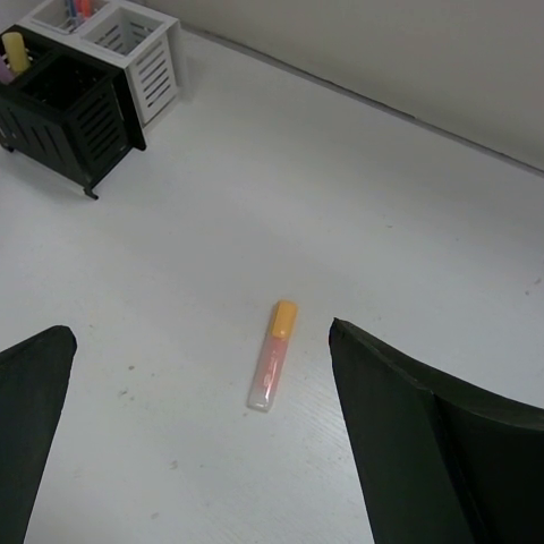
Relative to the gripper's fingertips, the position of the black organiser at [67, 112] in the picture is higher.
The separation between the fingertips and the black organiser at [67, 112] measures 41.6 centimetres.
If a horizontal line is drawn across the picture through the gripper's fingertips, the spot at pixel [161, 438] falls below it.
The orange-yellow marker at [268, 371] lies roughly 32.0 centimetres from the fingertips.
